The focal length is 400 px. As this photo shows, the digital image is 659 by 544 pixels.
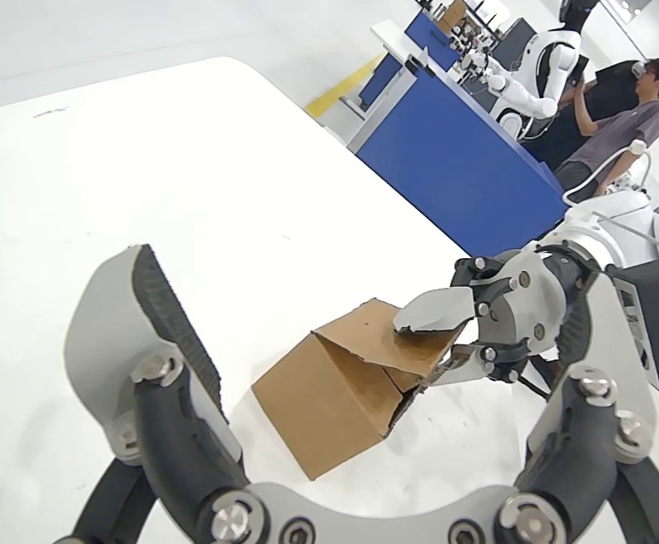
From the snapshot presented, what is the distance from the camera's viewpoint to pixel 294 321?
367 millimetres

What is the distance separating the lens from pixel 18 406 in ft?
0.72

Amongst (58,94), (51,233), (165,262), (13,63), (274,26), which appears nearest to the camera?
(51,233)

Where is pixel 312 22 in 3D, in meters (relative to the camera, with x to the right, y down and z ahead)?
(-0.169, -2.340, 3.661)

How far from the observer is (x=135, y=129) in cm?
39.3

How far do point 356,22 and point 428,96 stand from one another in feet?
14.01

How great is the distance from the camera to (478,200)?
116.7cm

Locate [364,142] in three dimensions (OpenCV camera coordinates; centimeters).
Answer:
(10.5, -38.7, 117.8)

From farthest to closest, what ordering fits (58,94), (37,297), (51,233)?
(58,94) > (51,233) > (37,297)

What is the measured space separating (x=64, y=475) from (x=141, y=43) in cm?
208.3

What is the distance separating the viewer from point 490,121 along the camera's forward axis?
3.806 feet

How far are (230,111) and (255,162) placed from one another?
90 mm

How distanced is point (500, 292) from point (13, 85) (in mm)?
1593

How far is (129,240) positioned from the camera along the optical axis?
1.045 ft

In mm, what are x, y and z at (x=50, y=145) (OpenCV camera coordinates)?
(-218, -99, 327)

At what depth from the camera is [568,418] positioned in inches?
2.90

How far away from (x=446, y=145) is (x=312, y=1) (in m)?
3.78

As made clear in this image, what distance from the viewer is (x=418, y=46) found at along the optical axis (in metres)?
2.52

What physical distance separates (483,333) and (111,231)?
287 mm

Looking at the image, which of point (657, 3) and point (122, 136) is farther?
point (657, 3)

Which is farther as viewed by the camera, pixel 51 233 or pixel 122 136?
pixel 122 136

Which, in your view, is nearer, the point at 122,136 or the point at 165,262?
the point at 165,262

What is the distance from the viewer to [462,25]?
9.080 feet
